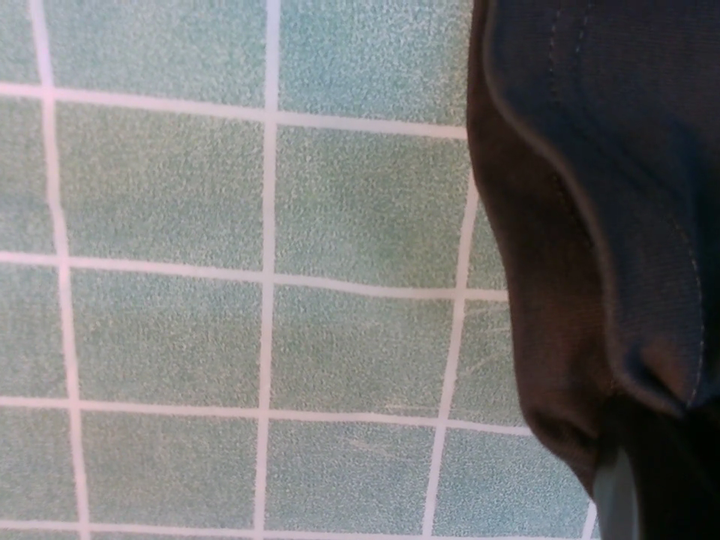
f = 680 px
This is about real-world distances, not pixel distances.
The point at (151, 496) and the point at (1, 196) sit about 8.7 cm from each other.
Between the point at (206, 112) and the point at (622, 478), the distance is 11.0 cm.
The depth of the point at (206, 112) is 15.0 cm.
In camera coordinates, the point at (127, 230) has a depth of 16.0 cm.
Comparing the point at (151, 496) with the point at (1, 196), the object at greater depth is the point at (151, 496).
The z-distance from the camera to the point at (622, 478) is 10.0 cm.
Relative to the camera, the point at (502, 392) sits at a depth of 17.7 cm.
